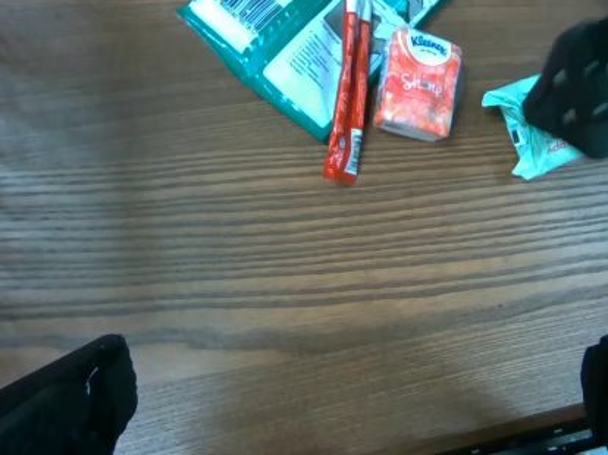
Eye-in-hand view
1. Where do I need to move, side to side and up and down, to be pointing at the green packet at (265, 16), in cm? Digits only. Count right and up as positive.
(-7.3, 3.4)
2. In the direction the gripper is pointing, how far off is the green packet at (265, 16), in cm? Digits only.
29.5
